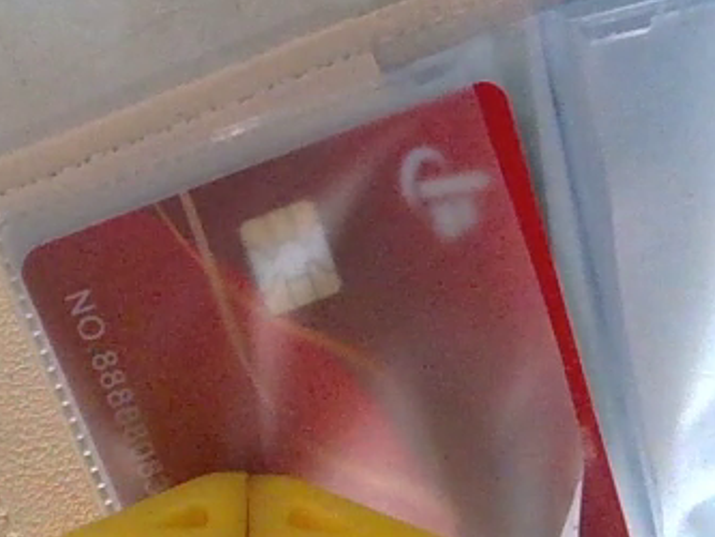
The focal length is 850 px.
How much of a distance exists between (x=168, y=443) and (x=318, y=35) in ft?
0.156

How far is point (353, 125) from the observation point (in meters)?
0.093

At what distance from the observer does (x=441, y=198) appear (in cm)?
9.4

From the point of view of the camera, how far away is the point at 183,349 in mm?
90

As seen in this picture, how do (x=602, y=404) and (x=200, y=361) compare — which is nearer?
(x=200, y=361)

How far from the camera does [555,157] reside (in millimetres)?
104

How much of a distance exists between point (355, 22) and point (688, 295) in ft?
0.188

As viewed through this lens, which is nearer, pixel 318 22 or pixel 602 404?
pixel 318 22

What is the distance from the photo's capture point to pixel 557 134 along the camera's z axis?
0.103m

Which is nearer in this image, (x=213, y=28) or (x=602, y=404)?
(x=213, y=28)

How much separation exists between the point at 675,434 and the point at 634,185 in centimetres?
3.5

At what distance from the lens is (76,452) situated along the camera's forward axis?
9.4 centimetres

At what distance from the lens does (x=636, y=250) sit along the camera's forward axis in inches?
4.38

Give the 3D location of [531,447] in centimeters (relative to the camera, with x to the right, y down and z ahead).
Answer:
(2.0, 2.1, 10.6)

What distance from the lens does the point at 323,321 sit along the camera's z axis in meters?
0.094

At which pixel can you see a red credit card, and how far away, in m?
(299, 331), 0.093 m

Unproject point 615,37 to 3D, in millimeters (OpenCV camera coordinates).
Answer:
(30, -27, 102)

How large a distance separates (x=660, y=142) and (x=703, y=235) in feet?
0.046
